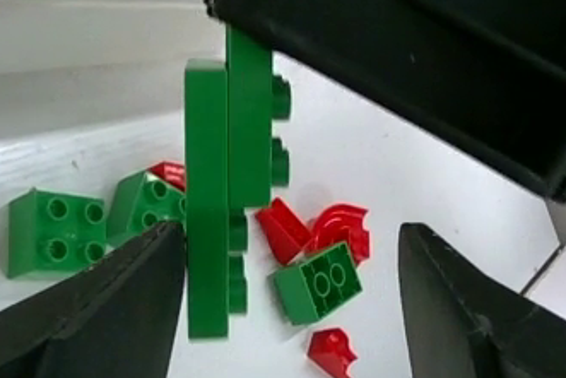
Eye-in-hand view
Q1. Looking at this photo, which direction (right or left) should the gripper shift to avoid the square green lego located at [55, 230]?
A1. Right.

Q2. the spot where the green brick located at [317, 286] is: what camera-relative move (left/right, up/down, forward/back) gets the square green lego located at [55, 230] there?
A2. 0.099 m right, 0.043 m down, 0.118 m forward.

